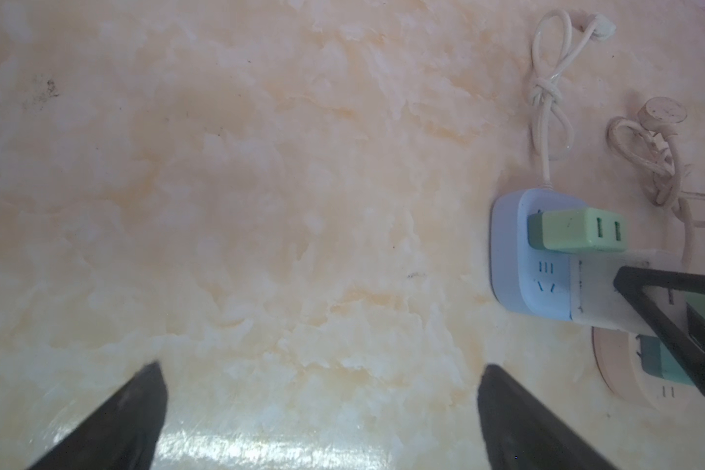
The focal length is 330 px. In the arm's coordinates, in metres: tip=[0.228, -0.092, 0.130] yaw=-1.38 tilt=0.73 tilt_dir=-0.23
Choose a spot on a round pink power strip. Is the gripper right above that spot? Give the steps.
Round pink power strip: pixel (643, 389)
Spot straight below the gripper: (247, 320)
Offset right in the image ~ 0.332 m
Offset up in the image ~ -0.067 m
Image right, in the arm's axes = (cos(yaw), sin(yaw)) = (cos(-1.38), sin(-1.38)) = (0.190, -0.982)
Image up, in the arm's axes = (-sin(yaw), cos(yaw)) = (0.982, 0.190)
Move = offset right * image right + offset up * image up = 0.332 * (0.190, -0.982) + (-0.067) * (0.982, 0.190) = (-0.003, -0.339) m
Goal = tip + move = (0.228, -0.092) + (-0.003, -0.339) = (0.225, -0.431) m
Length of the move = sqrt((-0.003)**2 + (-0.339)**2) = 0.339 m
Lined up (within 0.02 m)? 0.339 >= 0.02, so no
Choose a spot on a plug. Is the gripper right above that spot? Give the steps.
Plug: pixel (574, 230)
Spot straight below the gripper: (247, 320)
Offset right in the image ~ 0.212 m
Offset up in the image ~ 0.054 m
Image right, in the arm's axes = (cos(yaw), sin(yaw)) = (cos(-1.38), sin(-1.38)) = (0.190, -0.982)
Image up, in the arm's axes = (-sin(yaw), cos(yaw)) = (0.982, 0.190)
Move = offset right * image right + offset up * image up = 0.212 * (0.190, -0.982) + 0.054 * (0.982, 0.190) = (0.093, -0.198) m
Goal = tip + move = (0.228, -0.092) + (0.093, -0.198) = (0.321, -0.290) m
Length of the move = sqrt(0.093**2 + (-0.198)**2) = 0.219 m
Lined up (within 0.02 m)? 0.219 >= 0.02, so no
